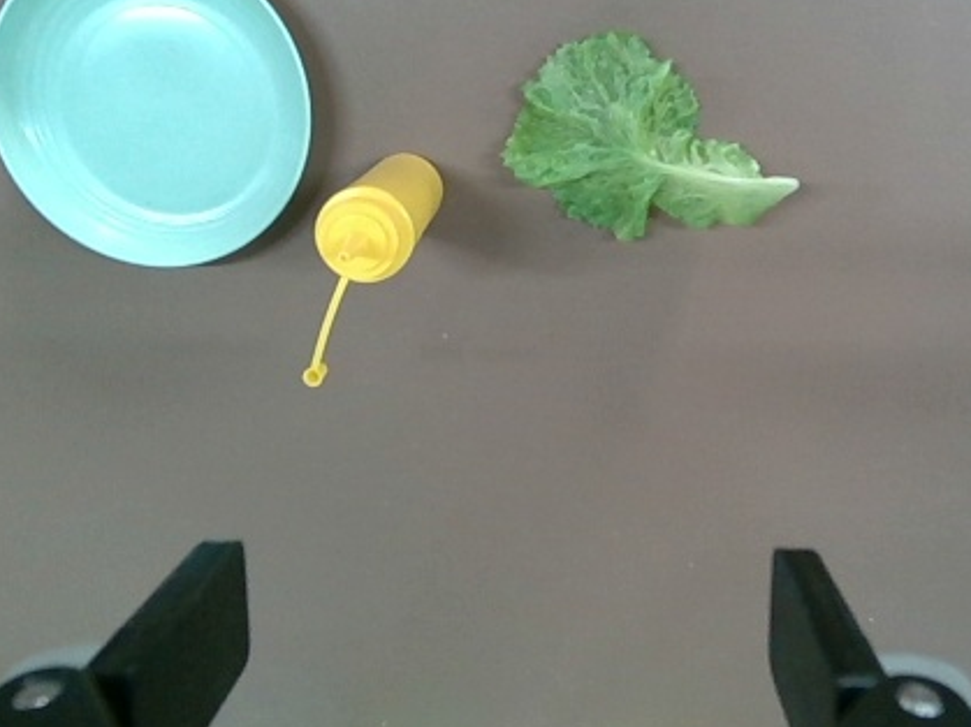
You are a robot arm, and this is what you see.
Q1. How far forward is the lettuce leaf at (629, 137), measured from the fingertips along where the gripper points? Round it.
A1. Still 15 in.

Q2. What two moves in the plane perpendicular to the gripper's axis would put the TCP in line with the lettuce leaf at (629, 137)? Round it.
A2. Shift 2 in right and 3 in up.

